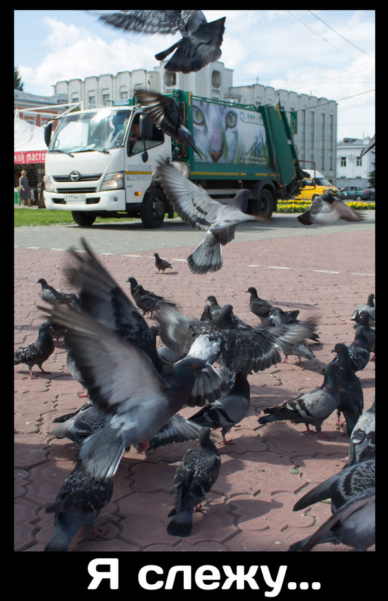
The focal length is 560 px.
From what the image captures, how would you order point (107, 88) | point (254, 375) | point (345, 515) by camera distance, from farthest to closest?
point (107, 88) > point (254, 375) > point (345, 515)

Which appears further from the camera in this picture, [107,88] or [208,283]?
[107,88]

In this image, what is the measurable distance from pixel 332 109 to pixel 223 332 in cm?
7733

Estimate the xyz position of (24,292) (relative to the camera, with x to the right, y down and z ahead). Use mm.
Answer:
(-2631, -120, 8625)

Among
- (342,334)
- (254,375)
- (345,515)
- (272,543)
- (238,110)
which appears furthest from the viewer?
(238,110)

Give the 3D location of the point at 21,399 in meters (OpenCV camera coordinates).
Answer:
(-1.45, 0.83, 4.67)

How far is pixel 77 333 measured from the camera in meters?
2.40

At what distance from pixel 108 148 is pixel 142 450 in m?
14.0

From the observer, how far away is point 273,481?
3.37 meters

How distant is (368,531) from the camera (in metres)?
2.15

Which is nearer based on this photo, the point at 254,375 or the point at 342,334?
the point at 254,375

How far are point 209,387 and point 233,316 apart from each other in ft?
3.85

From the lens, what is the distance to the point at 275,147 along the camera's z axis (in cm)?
2225

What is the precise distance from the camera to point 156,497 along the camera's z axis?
127 inches

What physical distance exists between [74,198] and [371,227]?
12.3m

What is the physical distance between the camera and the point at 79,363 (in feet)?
8.13

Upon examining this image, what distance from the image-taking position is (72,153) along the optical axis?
16.6 metres

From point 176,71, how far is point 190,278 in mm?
6828

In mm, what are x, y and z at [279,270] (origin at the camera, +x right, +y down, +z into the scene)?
(1708, -593, 11094)

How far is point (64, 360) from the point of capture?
5.90 meters

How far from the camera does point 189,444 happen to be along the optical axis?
4.02 meters

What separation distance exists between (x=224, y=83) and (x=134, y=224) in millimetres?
20086

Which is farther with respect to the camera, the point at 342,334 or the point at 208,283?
the point at 208,283
